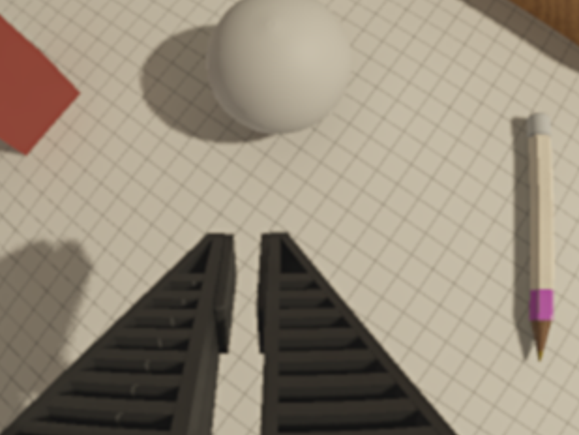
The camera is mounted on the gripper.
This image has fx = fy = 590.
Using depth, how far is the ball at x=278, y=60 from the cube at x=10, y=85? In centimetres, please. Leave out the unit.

11.4

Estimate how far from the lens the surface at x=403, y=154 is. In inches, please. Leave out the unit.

9.4

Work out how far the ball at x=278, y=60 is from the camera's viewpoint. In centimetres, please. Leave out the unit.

19.5

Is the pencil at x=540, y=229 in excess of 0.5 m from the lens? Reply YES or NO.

NO

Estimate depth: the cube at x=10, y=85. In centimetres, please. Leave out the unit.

21.9

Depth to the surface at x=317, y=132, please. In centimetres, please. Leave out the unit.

24.5

